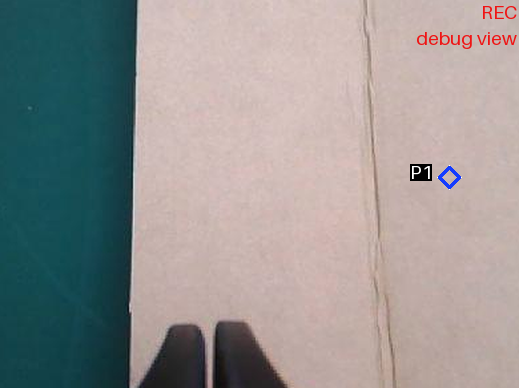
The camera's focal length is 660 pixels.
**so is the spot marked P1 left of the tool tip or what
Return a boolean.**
False

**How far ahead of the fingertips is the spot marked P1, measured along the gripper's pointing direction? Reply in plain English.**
Approximately 17.8 cm.

